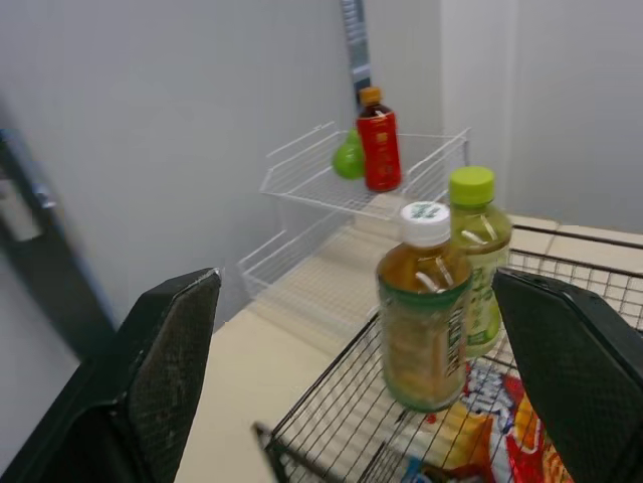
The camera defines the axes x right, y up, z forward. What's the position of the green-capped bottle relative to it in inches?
(4.3, 0.4, 10.9)
